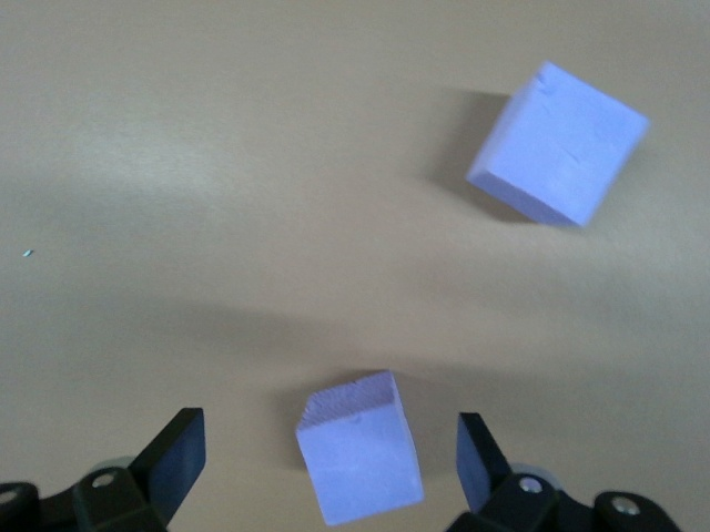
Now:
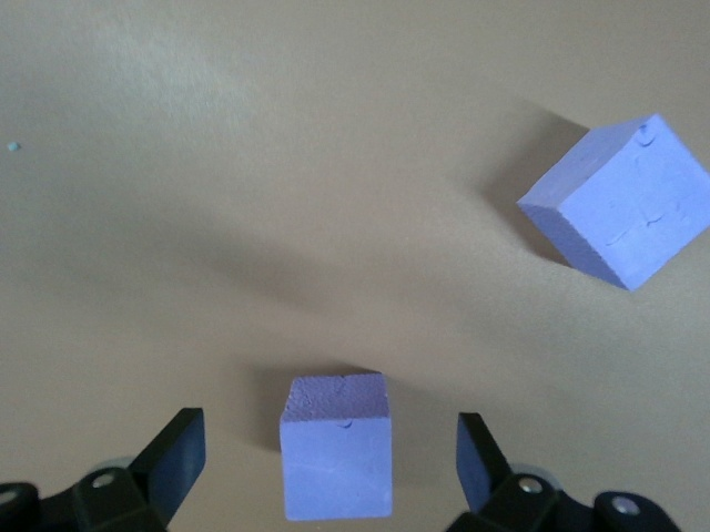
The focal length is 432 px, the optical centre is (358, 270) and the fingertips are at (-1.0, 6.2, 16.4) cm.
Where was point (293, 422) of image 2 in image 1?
[307, 429]
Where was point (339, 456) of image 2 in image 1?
[358, 451]
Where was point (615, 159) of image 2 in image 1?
[525, 111]
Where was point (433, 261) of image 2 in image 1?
[406, 253]
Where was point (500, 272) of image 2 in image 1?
[471, 246]
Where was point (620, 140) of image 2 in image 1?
[526, 94]
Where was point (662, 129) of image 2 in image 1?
[558, 73]
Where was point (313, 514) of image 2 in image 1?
[350, 515]
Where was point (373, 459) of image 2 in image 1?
[390, 447]
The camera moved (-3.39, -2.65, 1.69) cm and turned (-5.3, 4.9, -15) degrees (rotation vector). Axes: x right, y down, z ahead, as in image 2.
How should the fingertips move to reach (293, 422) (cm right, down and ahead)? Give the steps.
Match in image 1: (307, 429)
Lens distortion: small
Corrected for the turn = (307, 429) rotated by (5.3, -4.9, 15) degrees = (237, 365)
Shift in y = 365 − 422 = -57 px
Pixels from centre = 365 − 270 = 95 px
Depth = (focal length × move down − pixels from centre × move ahead) / shift = (432 × (-2.65) − 95 × 1.69) / (-57) = (-1144.8 − 160.55) / (-57) = -1305.35 / (-57) = 22.9 cm
Right of the camera = (x − centre x) × depth / focal length = (293 − 358) × 22.9 / 432 = -3.4 cm
Down from the camera = (y − centre y) × depth / focal length = (422 − 270) × 22.9 / 432 = 8.1 cm
Offset = (right, down, depth) − fingertips = (-3.4, 8.1, 22.9) − (-1.0, 6.2, 16.4) = (-2.4, 1.9, 6.5) cm
Would closing now pinch that exact spot? no
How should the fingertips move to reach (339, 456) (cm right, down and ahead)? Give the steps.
Match in image 1: (358, 451)
Lens distortion: small
Corrected for the turn = (358, 451) rotated by (5.3, -4.9, 15) degrees = (281, 397)
Shift in y = 397 − 456 = -59 px
Pixels from centre = 397 − 270 = 127 px
Depth = (focal length × move down − pixels from centre × move ahead) / shift = (432 × (-2.65) − 127 × 1.69) / (-59) = (-1144.8 − 214.63) / (-59) = -1359.43 / (-59) = 23.0 cm
Right of the camera = (x − centre x) × depth / focal length = (339 − 358) × 23.0 / 432 = -1.0 cm
Down from the camera = (y − centre y) × depth / focal length = (456 − 270) × 23.0 / 432 = 9.9 cm
Offset = (right, down, depth) − fingertips = (-1.0, 9.9, 23.0) − (-1.0, 6.2, 16.4) = (0.0, 3.7, 6.6) cm
Would closing now pinch that exact spot? no
